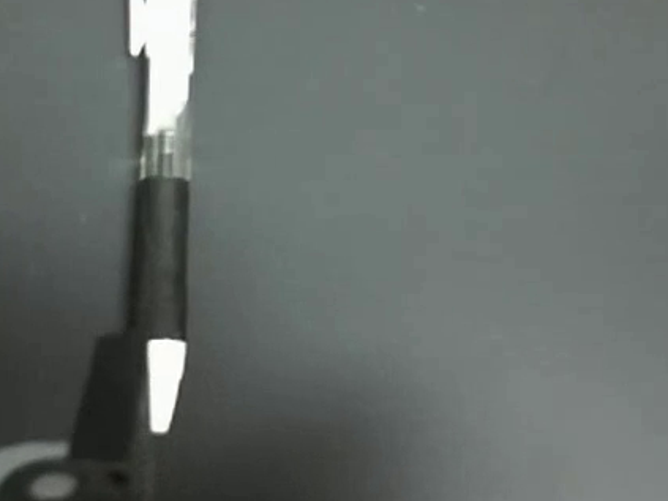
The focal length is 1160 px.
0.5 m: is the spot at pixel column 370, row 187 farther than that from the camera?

no

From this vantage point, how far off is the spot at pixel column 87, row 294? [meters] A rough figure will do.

0.25

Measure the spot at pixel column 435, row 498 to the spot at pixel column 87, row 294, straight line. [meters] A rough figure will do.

0.09

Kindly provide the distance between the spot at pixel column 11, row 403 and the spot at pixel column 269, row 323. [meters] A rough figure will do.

0.06

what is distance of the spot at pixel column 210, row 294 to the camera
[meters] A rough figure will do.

0.25

